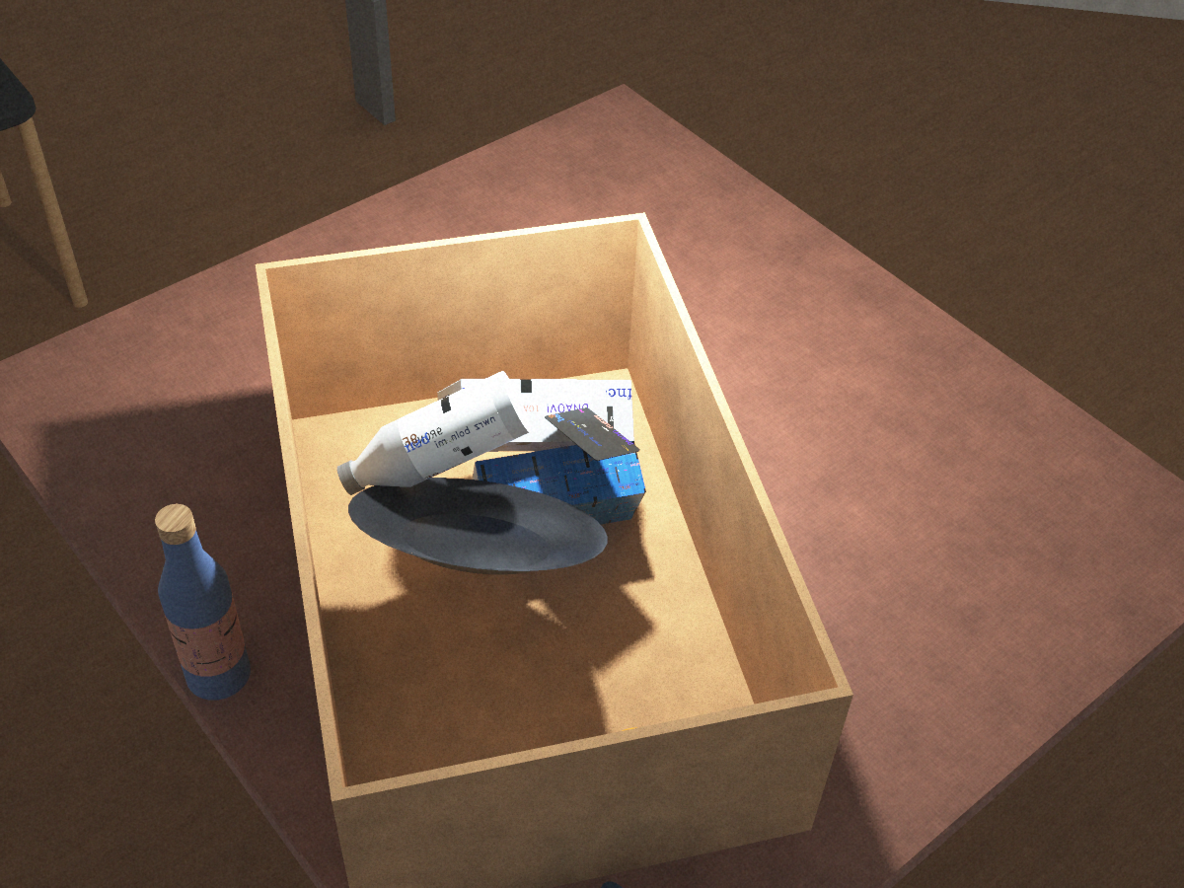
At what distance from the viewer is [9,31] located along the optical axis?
11.267 ft

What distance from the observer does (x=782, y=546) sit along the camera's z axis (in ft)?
3.916

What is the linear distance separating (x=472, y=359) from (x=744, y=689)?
477mm

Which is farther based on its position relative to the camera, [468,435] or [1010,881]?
[1010,881]

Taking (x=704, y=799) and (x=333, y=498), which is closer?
(x=704, y=799)

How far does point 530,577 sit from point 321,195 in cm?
182.4

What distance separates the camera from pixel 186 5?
139.28 inches

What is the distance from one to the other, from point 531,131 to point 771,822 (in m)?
1.065

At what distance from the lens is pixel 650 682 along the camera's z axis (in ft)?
4.443

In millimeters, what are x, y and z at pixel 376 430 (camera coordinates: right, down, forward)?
(-236, -15, 1560)

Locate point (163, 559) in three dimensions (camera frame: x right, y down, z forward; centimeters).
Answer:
(-43.1, 11.7, 143.6)

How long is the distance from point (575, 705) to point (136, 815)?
1.025m

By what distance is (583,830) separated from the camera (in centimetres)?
115.3

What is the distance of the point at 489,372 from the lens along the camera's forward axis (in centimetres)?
158.8

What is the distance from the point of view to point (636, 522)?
4.873 feet

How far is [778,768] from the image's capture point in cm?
115.7

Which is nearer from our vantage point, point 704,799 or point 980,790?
point 704,799

